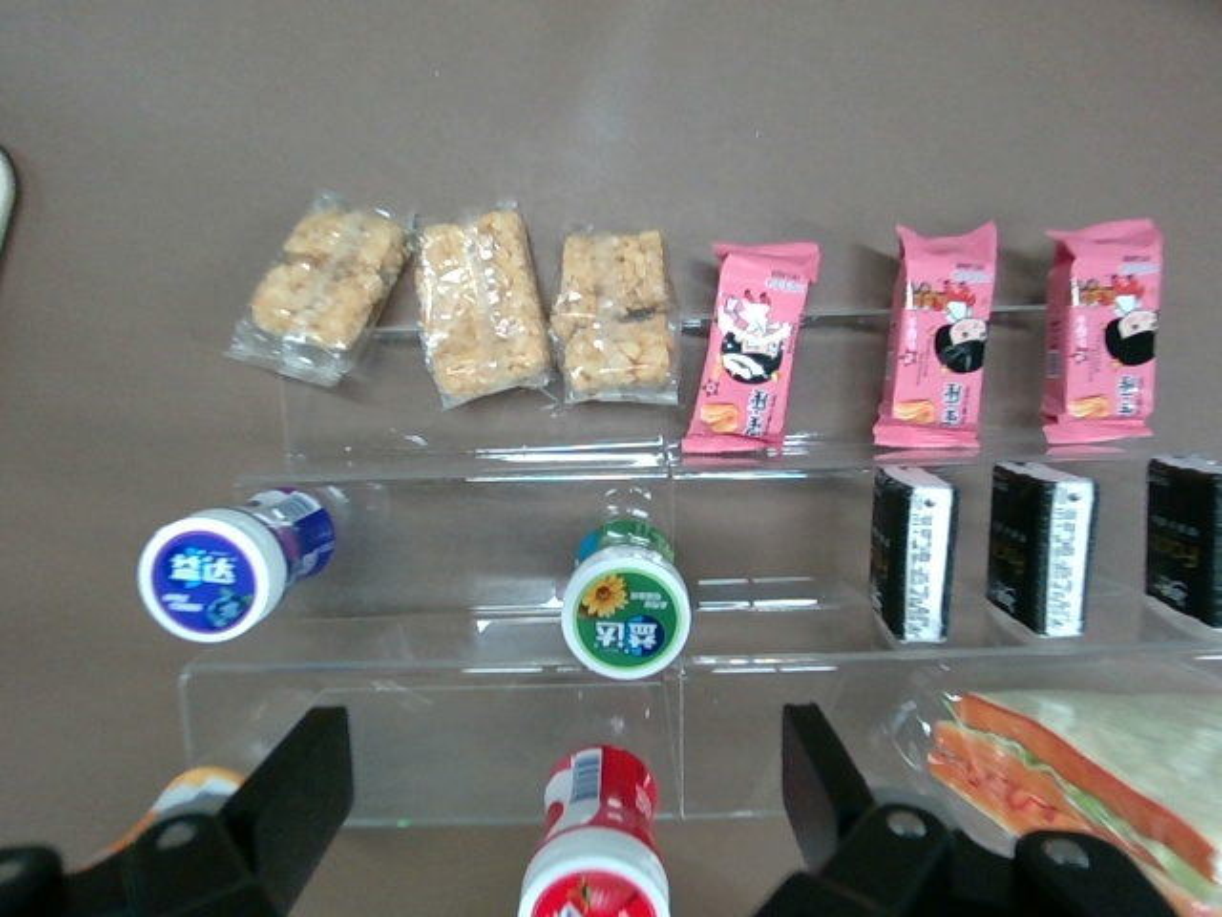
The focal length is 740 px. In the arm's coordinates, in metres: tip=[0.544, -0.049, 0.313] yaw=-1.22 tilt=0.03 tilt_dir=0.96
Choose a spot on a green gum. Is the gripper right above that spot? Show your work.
Green gum: at (627, 608)
Going straight down, the gripper lands at: (615, 490)
Error right in the image: about 0.009 m
Error up in the image: about -0.027 m
Image right, in the arm's axes = (cos(yaw), sin(yaw)) = (cos(-1.22), sin(-1.22)) = (0.344, -0.939)
Image up, in the arm's axes = (-sin(yaw), cos(yaw)) = (0.939, 0.344)
Move = error right * image right + error up * image up = 0.009 * (0.344, -0.939) + (-0.027) * (0.939, 0.344) = (-0.022, -0.018) m
Target = tip + move = (0.544, -0.049) + (-0.022, -0.018) = (0.522, -0.067) m
Length of the move = sqrt((-0.022)^2 + (-0.018)^2) = 0.028 m
Lined up (within 0.02 m)? 0.028 >= 0.02, so no
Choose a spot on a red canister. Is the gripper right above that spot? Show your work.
Red canister: at (594, 870)
Going straight down, the gripper lands at: (615, 490)
Error right in the image: about -0.003 m
Error up in the image: about -0.101 m
Image right, in the arm's axes = (cos(yaw), sin(yaw)) = (cos(-1.22), sin(-1.22)) = (0.344, -0.939)
Image up, in the arm's axes = (-sin(yaw), cos(yaw)) = (0.939, 0.344)
Move = error right * image right + error up * image up = -0.003 * (0.344, -0.939) + (-0.101) * (0.939, 0.344) = (-0.096, -0.032) m
Target = tip + move = (0.544, -0.049) + (-0.096, -0.032) = (0.448, -0.081) m
Length of the move = sqrt((-0.096)^2 + (-0.032)^2) = 0.101 m
Lined up (within 0.02 m)? 0.101 >= 0.02, so no
